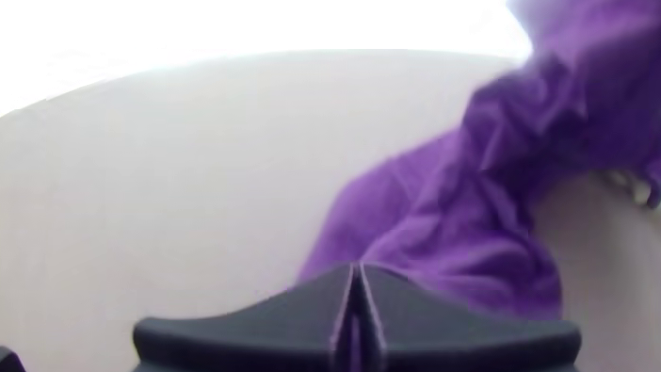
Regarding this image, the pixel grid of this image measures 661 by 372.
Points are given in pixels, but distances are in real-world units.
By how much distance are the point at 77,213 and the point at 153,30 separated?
1.023 ft

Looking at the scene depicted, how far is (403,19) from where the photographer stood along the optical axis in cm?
55.3

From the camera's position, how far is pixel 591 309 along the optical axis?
219mm

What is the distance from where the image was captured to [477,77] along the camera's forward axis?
444mm

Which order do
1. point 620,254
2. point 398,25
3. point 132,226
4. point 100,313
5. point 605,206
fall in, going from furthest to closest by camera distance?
point 398,25
point 605,206
point 620,254
point 132,226
point 100,313

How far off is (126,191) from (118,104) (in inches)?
4.61

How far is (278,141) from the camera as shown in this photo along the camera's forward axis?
0.275 m

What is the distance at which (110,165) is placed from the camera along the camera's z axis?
0.739ft

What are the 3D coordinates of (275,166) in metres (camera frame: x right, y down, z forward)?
(-0.044, -0.016, 0.258)

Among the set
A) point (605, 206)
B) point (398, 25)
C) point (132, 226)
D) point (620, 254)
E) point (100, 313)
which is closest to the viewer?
point (100, 313)

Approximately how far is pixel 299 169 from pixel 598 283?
32.1cm

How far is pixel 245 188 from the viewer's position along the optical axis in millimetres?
239

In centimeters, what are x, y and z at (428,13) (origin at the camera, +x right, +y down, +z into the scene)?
(18.9, -34.3, 55.8)

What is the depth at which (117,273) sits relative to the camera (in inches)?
6.92

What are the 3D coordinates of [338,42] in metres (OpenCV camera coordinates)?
(0.009, -0.198, 0.419)

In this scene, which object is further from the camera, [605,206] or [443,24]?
[443,24]

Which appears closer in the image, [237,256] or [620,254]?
[237,256]

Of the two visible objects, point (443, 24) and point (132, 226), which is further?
point (443, 24)

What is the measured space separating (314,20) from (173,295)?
1.523 ft

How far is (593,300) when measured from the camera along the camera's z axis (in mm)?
225

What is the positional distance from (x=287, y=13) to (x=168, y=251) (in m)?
0.411

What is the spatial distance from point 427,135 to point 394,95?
6.7 cm

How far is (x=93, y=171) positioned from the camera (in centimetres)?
21.8
